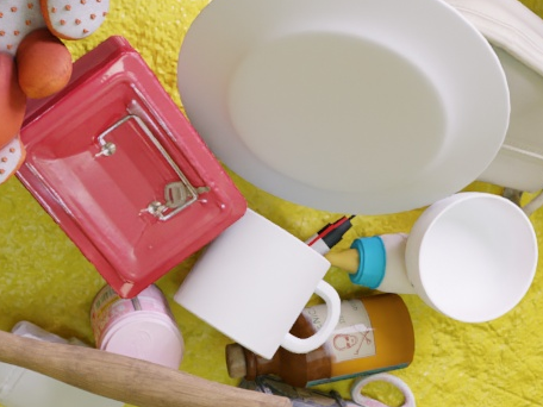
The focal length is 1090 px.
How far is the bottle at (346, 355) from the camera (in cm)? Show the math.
Edges: (226, 361), (412, 324)
Actual size ≈ 16.2 cm
Size in the image = sqrt((412 - 226)^2 + (361 - 324)^2) = 190 px
Distance from the camera = focal length * actual size / size in the image = 1090 * 16.2 / 190 = 92.9 cm
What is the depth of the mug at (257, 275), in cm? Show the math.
Edges: (203, 250), (332, 334)
Actual size ≈ 12.2 cm
Size in the image = sqrt((332 - 203)^2 + (334 - 250)^2) = 154 px
Distance from the camera = focal length * actual size / size in the image = 1090 * 12.2 / 154 = 86.4 cm
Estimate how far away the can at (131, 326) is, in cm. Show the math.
Edges: (91, 329), (179, 329)
Actual size ≈ 7.0 cm
Size in the image = 179 - 91 = 88 px
Distance from the camera = focal length * actual size / size in the image = 1090 * 7.0 / 88 = 86.7 cm
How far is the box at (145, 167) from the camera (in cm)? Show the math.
Edges: (74, 62), (209, 243)
Actual size ≈ 16.7 cm
Size in the image = sqrt((209 - 74)^2 + (243 - 62)^2) = 226 px
Distance from the camera = focal length * actual size / size in the image = 1090 * 16.7 / 226 = 80.5 cm
